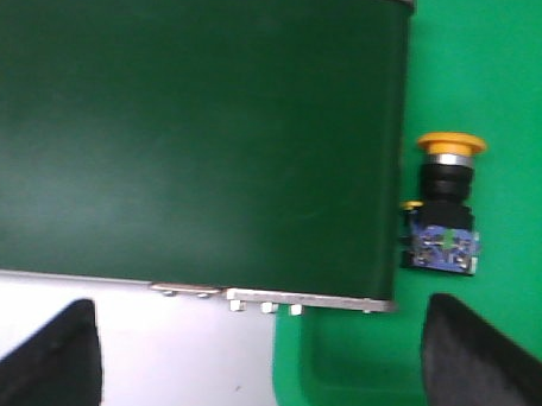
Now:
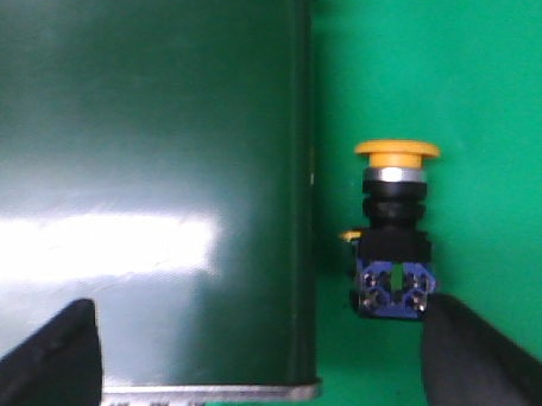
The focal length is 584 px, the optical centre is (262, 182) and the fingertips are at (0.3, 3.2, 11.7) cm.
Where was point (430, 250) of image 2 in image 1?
[473, 222]
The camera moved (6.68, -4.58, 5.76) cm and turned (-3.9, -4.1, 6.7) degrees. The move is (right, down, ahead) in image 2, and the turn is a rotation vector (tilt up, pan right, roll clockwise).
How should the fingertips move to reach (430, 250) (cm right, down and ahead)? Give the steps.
In image 1: (473, 222)
Lens distortion: small
Corrected for the turn = (473, 222) rotated by (3.9, 4.1, -6.7) degrees = (522, 155)
Parallax in y = 155 - 250 = -95 px
Pixels from centre = 155 - 182 = -27 px
Depth = (focal length · move down - pixels from centre · move ahead) / parallax = (584 · (-4.58) - (-27) · 5.76) / (-95) = (-2674.72 - (-155.52)) / (-95) = -2519.2 / (-95) = 26.5 cm
Right of the camera = (x - centre x) · depth / focal length = (430 - 262) · 26.5 / 584 = 7.6 cm
Down from the camera = (y - centre y) · depth / focal length = (250 - 182) · 26.5 / 584 = 3.1 cm
Offset = (right, down, depth) - fingertips = (7.6, 3.1, 26.5) - (0.3, 3.2, 11.7) = (7.3, -0.1, 14.8) cm
Is that point where the fingertips would close? no
